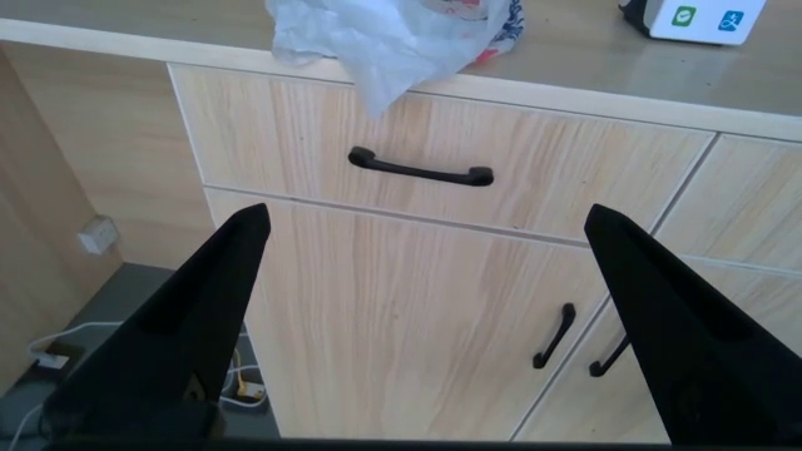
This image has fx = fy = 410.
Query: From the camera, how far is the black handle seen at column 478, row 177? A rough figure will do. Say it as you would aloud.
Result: three hundred fifty-three millimetres
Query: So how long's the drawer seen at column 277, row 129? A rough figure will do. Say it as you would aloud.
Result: four hundred thirty-two millimetres
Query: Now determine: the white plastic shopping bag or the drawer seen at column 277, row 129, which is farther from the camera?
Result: the drawer
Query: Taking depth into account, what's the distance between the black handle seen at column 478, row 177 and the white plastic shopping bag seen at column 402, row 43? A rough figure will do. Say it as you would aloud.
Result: one hundred twenty-nine millimetres
